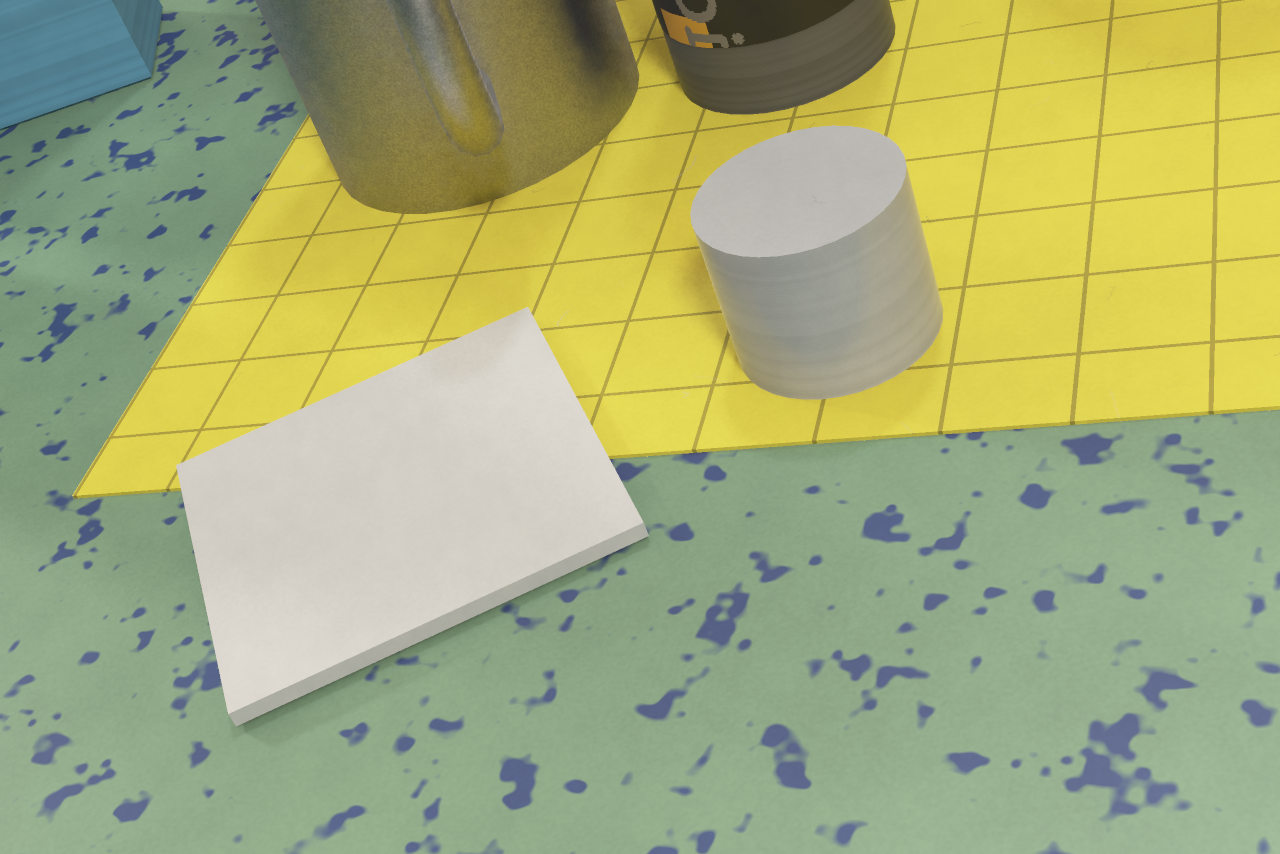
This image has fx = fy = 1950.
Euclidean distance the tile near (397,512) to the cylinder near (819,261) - 7.9 centimetres
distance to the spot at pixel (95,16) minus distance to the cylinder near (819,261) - 17.6 centimetres
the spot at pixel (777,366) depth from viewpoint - 30.3 centimetres
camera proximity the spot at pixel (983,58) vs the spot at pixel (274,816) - The spot at pixel (274,816)
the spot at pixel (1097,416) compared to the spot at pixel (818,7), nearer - The spot at pixel (1097,416)
